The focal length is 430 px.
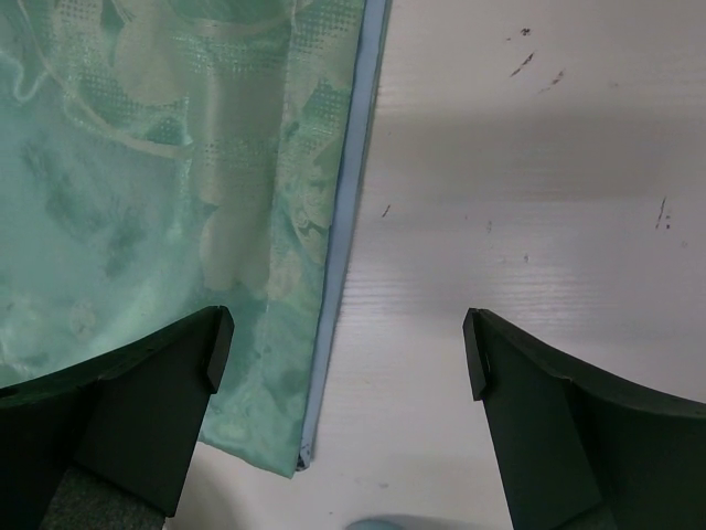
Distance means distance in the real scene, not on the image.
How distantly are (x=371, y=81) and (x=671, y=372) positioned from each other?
0.196 meters

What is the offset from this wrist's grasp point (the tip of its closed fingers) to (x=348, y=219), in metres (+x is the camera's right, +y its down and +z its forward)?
(-0.001, -0.038, 0.047)

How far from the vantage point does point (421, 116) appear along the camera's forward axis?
177 mm

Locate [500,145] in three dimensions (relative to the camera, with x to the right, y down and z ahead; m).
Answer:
(0.056, -0.048, 0.176)

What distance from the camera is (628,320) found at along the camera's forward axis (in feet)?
0.657

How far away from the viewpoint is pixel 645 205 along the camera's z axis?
179 mm

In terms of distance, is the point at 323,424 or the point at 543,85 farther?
the point at 323,424

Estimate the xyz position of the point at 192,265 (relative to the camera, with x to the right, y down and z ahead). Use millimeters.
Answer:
(-86, 2, 217)

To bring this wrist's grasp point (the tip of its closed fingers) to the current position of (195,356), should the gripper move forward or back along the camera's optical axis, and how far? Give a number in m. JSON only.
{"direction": "back", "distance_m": 0.023}

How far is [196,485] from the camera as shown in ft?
0.958

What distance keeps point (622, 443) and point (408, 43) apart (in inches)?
6.08

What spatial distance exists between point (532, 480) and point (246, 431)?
0.195 meters

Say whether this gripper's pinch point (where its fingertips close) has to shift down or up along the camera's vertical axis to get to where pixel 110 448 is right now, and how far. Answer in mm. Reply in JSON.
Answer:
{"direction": "down", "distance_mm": 18}

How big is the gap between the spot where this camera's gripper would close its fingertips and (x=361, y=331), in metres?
0.071

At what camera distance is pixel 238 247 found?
0.210m

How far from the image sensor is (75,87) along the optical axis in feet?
0.628

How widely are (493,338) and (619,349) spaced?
4.75 inches

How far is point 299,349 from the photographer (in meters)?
0.226

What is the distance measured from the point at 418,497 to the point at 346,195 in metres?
0.193

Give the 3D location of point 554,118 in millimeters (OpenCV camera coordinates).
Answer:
(76, -57, 170)

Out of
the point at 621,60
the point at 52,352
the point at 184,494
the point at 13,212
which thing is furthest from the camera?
the point at 184,494

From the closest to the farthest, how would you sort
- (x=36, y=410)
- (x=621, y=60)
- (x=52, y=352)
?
(x=36, y=410) < (x=621, y=60) < (x=52, y=352)

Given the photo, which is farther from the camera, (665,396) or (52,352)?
(52,352)

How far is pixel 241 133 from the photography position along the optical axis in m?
0.189

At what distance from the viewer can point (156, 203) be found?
20.7 cm

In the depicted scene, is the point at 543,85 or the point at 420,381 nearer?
the point at 543,85

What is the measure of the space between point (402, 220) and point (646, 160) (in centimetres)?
10.2
